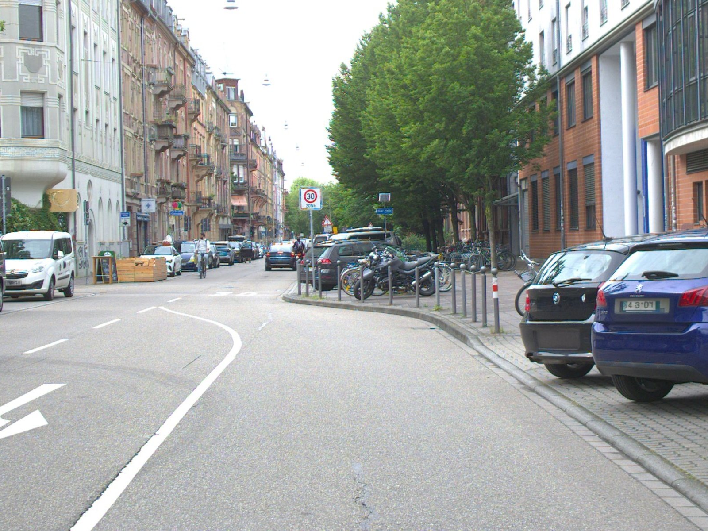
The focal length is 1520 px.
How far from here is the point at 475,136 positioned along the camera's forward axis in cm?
5494

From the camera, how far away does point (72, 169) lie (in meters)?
58.0

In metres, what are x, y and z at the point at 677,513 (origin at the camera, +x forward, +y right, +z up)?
(8.21, 1.75, -1.33)

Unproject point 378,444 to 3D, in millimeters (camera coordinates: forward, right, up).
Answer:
(11062, 175, -1292)

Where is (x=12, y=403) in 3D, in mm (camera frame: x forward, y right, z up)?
(13763, -3107, -1248)

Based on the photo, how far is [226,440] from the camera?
37.0 feet

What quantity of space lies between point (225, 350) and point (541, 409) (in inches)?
330

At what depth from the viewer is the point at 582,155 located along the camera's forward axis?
2212 inches

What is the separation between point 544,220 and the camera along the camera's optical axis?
6782 cm

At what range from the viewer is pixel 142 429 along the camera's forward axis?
1199 cm

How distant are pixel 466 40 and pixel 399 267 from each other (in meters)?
20.3

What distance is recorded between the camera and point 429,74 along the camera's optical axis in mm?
51286

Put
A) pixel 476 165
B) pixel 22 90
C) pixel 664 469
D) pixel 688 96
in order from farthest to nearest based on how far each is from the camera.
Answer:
pixel 22 90, pixel 476 165, pixel 688 96, pixel 664 469

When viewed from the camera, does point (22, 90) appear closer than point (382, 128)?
Yes

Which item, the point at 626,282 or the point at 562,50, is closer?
the point at 626,282

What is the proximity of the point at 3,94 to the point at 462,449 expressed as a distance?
159ft

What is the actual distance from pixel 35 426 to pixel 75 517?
13.5ft

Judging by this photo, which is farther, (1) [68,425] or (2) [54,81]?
(2) [54,81]

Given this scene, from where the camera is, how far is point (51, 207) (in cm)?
5795

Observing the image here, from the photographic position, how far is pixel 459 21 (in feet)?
167

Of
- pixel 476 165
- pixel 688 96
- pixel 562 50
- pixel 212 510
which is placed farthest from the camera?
pixel 562 50

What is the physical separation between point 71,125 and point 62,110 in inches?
27.1

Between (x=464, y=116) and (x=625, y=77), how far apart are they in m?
5.43
